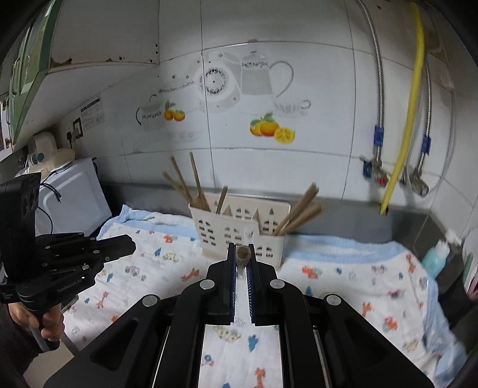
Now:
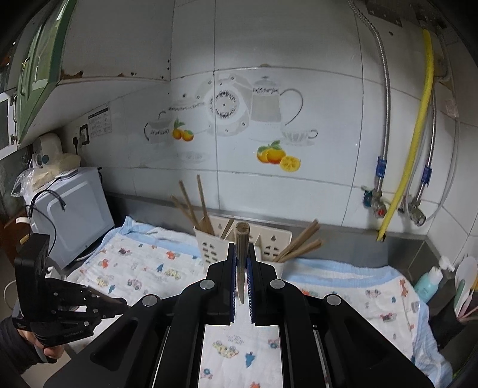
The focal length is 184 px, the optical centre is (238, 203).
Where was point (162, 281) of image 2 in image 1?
[160, 265]
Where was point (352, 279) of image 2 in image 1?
[357, 255]
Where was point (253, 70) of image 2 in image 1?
[242, 46]
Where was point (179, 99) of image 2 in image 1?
[169, 81]
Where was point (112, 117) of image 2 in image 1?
[103, 107]
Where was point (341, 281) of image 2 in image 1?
[346, 256]
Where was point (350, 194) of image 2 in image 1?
[349, 165]
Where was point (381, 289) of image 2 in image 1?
[387, 264]
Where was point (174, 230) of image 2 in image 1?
[171, 213]
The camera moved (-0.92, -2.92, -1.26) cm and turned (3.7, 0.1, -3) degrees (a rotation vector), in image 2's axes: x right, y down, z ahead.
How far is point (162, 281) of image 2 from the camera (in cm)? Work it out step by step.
Same point in image 1: (160, 265)
Lens distortion: too large to triangulate
Depth ≈ 40.7 cm
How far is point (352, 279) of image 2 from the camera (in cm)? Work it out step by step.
Same point in image 1: (357, 255)
Lens distortion: too large to triangulate
Depth ≈ 38.4 cm
